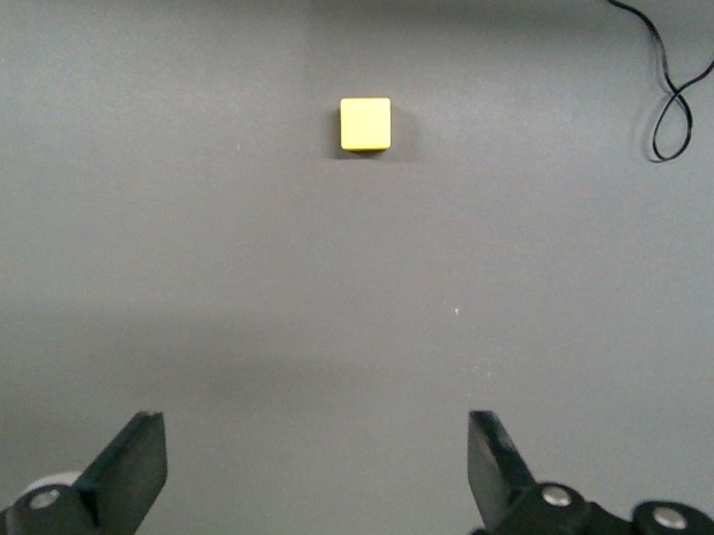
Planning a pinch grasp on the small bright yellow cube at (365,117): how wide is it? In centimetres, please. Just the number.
4.9
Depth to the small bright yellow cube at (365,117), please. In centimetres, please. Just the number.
52.1
